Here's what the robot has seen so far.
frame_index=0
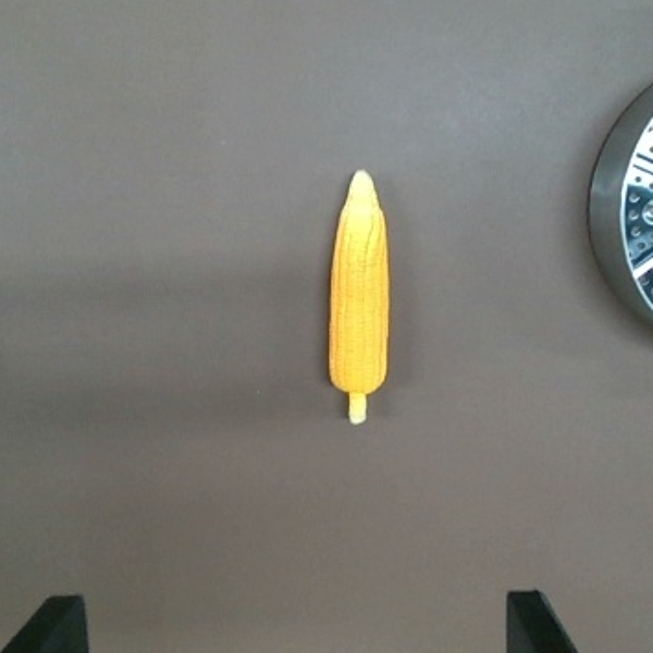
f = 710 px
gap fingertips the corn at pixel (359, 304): 0.415 metres
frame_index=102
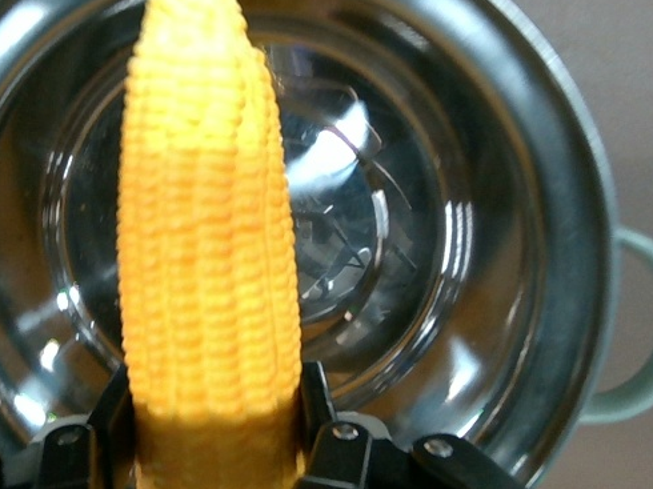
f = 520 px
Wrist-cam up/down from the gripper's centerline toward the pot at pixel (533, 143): up
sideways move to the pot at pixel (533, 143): 0.107 metres to the right
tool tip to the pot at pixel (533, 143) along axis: 0.021 metres
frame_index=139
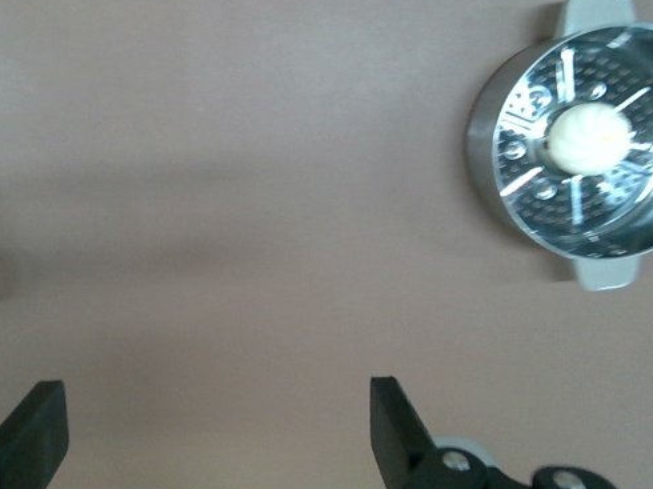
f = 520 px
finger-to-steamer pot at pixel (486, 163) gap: 0.448 metres
